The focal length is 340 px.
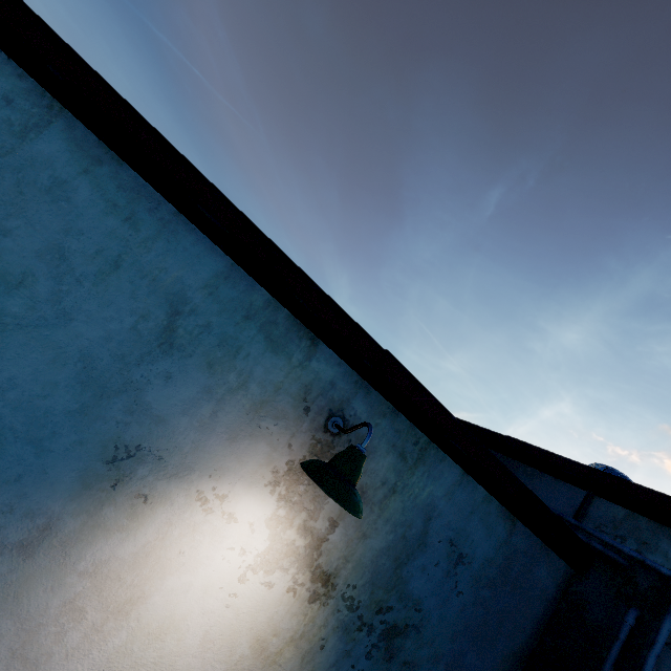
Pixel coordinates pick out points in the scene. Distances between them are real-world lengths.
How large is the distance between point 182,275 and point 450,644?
11.9 feet

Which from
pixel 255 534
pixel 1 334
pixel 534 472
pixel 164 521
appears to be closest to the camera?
pixel 1 334

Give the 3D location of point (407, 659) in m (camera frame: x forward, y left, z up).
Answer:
(2.71, -0.58, -2.62)

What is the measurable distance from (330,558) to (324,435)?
917mm

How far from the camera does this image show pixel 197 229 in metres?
2.16

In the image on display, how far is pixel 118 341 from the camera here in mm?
2027

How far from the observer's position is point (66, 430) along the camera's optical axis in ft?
6.39

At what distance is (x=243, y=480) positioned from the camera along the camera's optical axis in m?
2.27

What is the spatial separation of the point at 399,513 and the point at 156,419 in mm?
1941

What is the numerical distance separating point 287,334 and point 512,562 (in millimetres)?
2918

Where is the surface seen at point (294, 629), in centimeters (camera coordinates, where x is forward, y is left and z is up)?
(240, 30, -210)

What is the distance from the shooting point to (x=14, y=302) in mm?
1862

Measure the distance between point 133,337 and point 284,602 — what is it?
6.88ft

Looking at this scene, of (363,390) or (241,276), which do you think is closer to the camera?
(241,276)

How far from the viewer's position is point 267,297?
231cm

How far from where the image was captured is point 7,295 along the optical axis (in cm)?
185

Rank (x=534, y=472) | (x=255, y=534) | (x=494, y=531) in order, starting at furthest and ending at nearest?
(x=534, y=472)
(x=494, y=531)
(x=255, y=534)

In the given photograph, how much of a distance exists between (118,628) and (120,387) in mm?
1474

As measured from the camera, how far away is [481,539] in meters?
2.93

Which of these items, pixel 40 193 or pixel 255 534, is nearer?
pixel 40 193

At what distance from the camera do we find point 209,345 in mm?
2191

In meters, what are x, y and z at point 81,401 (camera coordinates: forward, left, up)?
(1.97, 1.49, -0.38)

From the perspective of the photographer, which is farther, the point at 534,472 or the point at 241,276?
the point at 534,472
